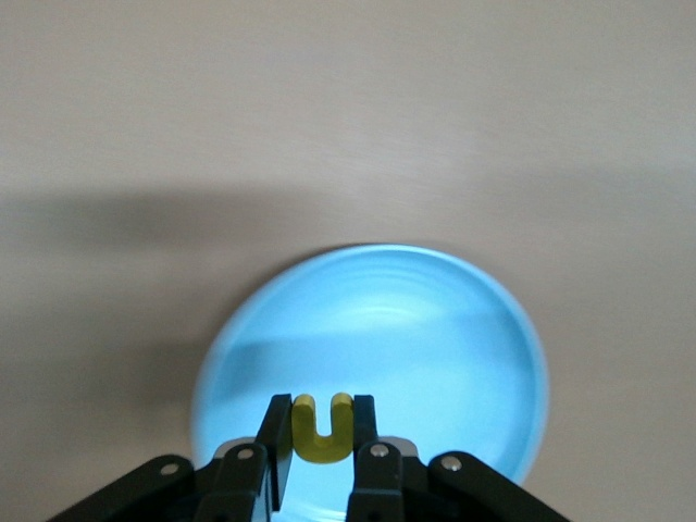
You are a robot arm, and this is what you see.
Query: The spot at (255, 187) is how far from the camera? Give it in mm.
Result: 227mm
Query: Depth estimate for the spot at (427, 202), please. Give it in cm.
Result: 24.5cm
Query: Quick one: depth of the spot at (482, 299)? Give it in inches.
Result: 9.7in
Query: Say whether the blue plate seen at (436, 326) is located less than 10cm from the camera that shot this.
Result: no
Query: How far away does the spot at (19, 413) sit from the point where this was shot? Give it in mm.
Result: 225mm
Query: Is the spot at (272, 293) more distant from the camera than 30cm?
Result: no
